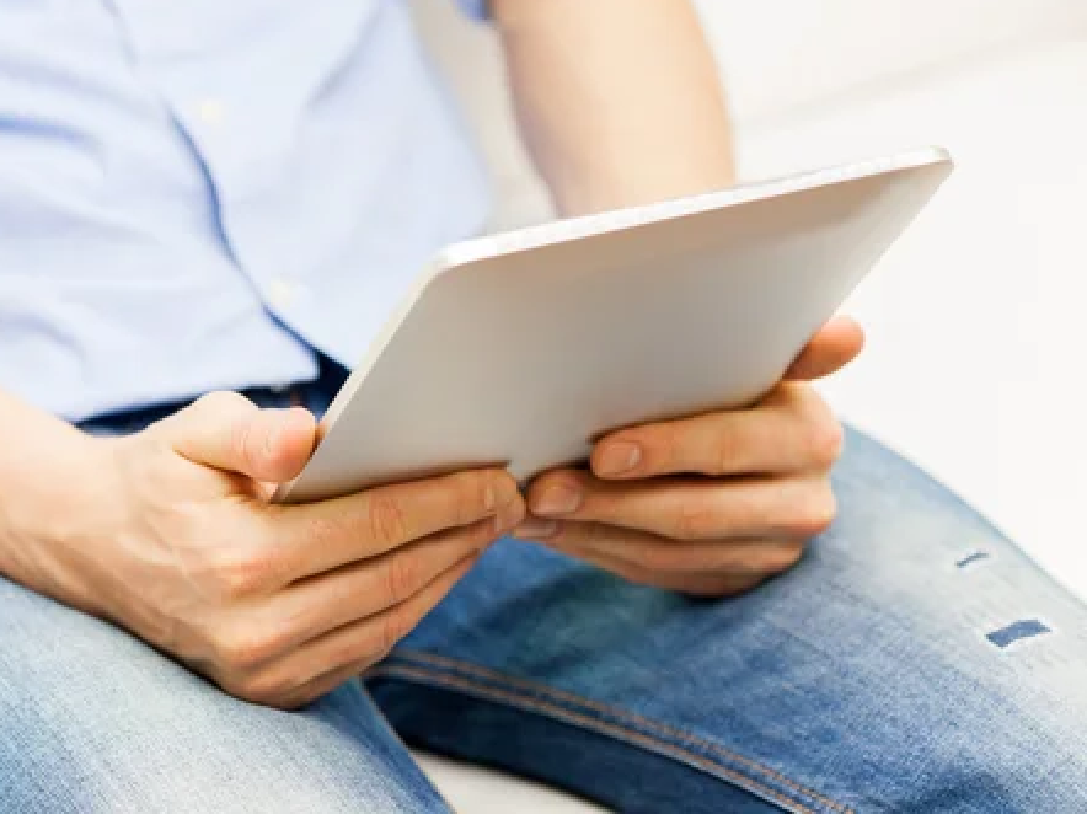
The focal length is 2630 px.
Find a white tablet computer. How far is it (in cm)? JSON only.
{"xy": [608, 323], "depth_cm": 84.5}
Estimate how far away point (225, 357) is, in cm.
101.0
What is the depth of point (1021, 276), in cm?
126.4
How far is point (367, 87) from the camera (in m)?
1.110
